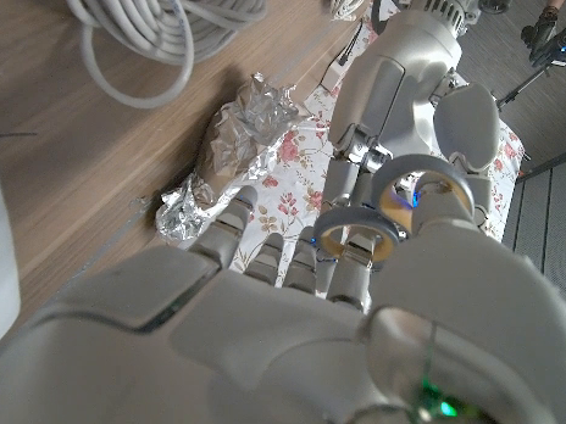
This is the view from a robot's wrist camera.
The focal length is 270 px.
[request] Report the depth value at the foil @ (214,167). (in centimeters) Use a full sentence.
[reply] The camera sees the foil @ (214,167) at a depth of 35.0 cm.
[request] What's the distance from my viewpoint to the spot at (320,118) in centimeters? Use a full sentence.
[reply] The distance between the camera and the spot at (320,118) comes out to 84.0 cm.
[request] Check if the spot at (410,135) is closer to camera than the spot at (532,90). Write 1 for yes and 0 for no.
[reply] 1
